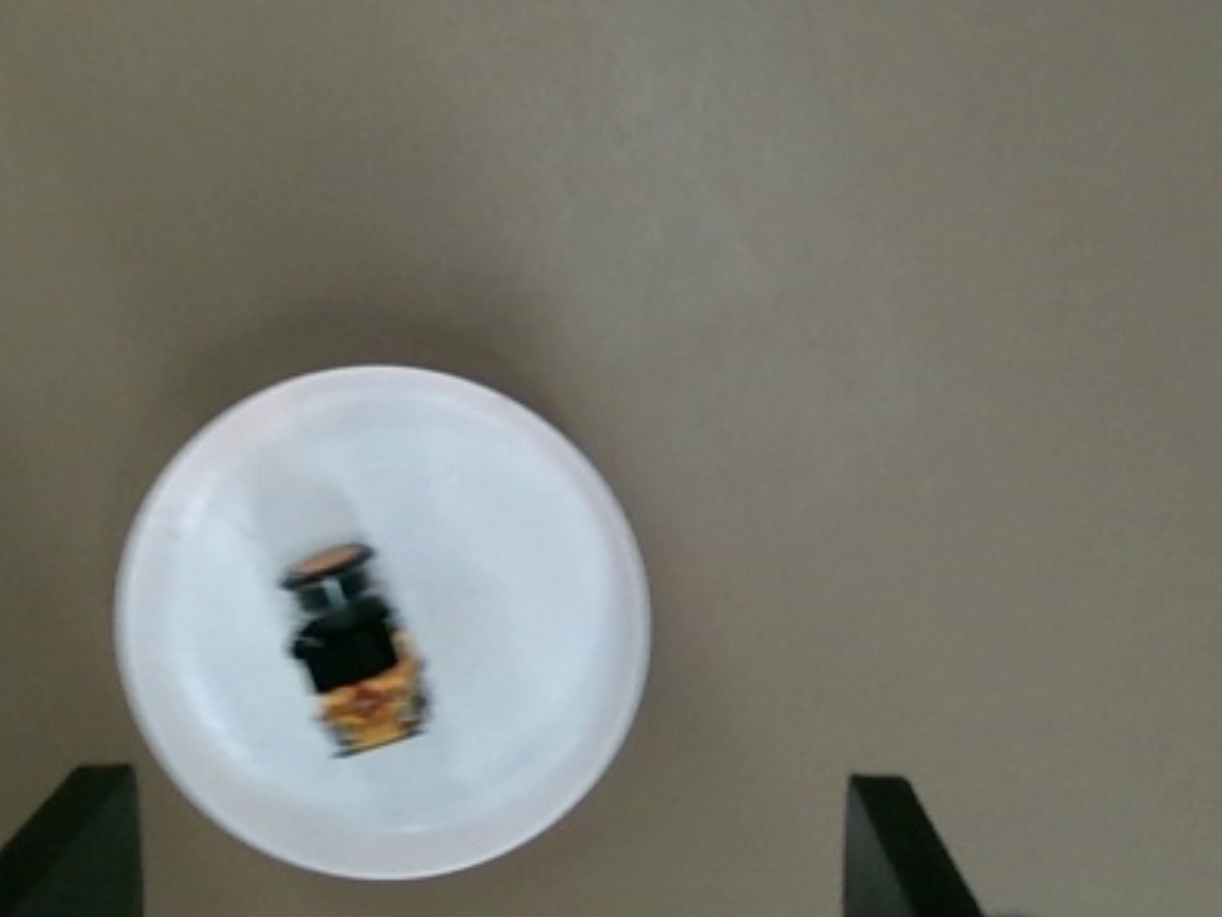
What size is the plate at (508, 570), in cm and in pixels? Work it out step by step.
True span: about 18.8 cm
Opposite edges: (119, 623), (648, 623)
Span in the image = 648 - 119 = 529 px
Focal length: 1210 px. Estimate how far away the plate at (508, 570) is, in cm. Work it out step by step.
Depth = focal length * true span / span in the image = 1210 * 18.8 / 529 = 43.0 cm
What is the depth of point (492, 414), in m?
0.424
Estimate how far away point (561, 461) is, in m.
0.424
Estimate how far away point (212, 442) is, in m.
0.421
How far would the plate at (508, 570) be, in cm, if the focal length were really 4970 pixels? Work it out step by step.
Depth = focal length * true span / span in the image = 4970 * 18.8 / 529 = 176.6 cm
